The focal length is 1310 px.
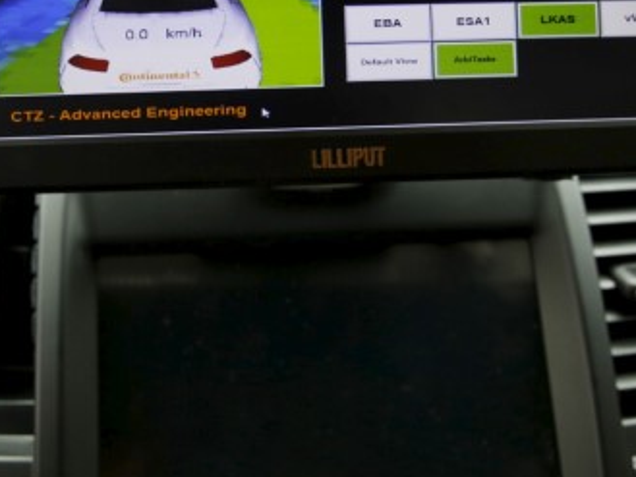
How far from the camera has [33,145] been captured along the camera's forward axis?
48.8 inches

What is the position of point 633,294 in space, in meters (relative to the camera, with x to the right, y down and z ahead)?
(0.37, 0.07, 1.57)

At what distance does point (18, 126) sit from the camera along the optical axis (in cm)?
124

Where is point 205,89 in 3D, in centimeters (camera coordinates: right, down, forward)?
(-11, -14, 124)

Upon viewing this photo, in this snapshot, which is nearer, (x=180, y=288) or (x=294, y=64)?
(x=294, y=64)

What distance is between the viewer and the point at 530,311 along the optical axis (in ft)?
5.12

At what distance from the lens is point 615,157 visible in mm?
1300

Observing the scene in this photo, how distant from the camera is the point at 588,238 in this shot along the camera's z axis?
61.3 inches

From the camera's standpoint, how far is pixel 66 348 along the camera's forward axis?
144cm

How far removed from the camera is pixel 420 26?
126 cm

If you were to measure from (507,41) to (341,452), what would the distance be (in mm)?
512

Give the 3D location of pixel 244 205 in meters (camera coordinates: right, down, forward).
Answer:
(-0.08, -0.04, 1.47)

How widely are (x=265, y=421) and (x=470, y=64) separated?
48 cm

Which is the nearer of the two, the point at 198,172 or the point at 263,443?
the point at 198,172

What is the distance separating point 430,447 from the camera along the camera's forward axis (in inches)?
59.8

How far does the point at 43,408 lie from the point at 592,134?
64 centimetres

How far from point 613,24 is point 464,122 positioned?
0.18 m

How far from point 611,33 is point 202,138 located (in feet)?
1.36

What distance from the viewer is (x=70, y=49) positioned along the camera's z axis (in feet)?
4.01

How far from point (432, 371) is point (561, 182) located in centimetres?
27

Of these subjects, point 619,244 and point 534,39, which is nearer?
point 534,39
